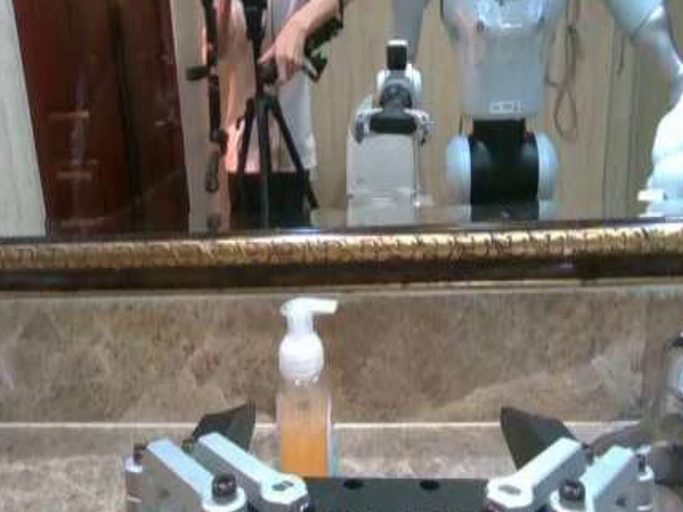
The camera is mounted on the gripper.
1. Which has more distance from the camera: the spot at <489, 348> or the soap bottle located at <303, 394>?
spot at <489, 348>
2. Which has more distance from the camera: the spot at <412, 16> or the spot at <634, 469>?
spot at <412, 16>
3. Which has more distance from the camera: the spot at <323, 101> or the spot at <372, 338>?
spot at <323, 101>
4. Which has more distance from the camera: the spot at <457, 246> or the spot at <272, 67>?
spot at <272, 67>
